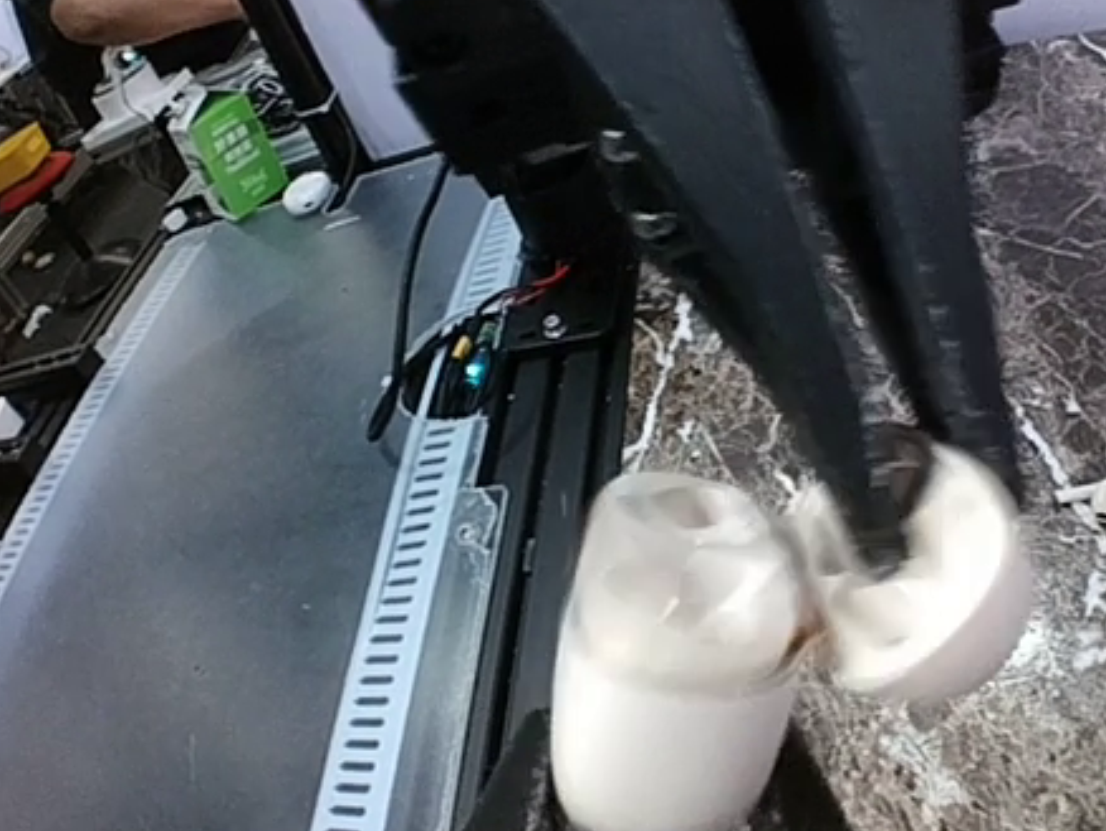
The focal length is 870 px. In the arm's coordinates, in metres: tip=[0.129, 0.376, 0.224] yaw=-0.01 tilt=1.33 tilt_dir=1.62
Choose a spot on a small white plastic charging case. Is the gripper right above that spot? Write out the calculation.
Small white plastic charging case: pixel (925, 632)
Spot straight below the gripper: (656, 744)
Offset right in the picture ≈ 0.032 m
Offset up in the picture ≈ -0.003 m
Picture right, in the arm's axes = (cos(yaw), sin(yaw)) = (cos(-0.01), sin(-0.01)) = (1.000, -0.010)
Picture up, in the arm's axes = (-sin(yaw), cos(yaw)) = (0.010, 1.000)
Move = offset right * picture right + offset up * picture up = 0.032 * (1.000, -0.010) + (-0.003) * (0.010, 1.000) = (0.032, -0.003) m
Target = tip + move = (0.129, 0.376) + (0.032, -0.003) = (0.161, 0.373) m
Distance to move = sqrt(0.032^2 + (-0.003)^2) = 0.032 m
Lined up (within 0.02 m)? 0.032 >= 0.02, so no
